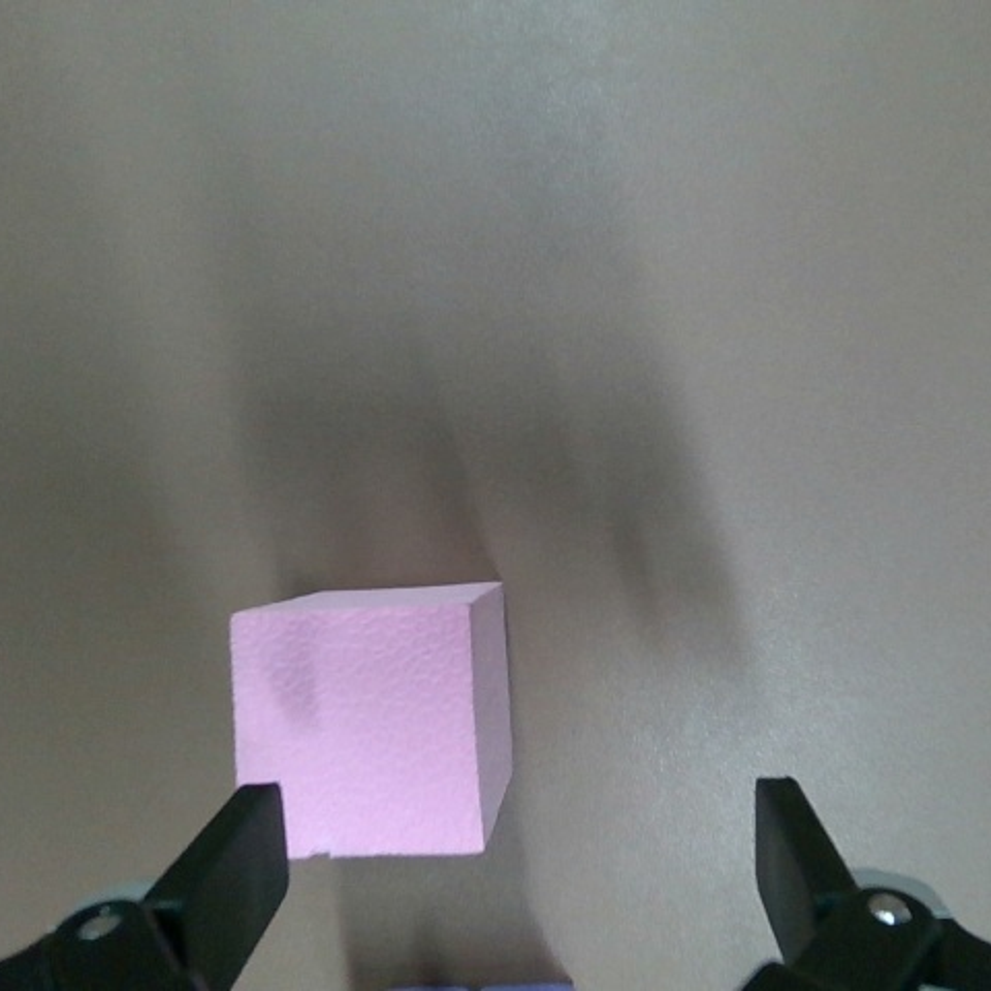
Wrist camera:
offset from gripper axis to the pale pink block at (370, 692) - Left by 4cm / up by 1cm
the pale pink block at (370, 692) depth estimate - 19cm
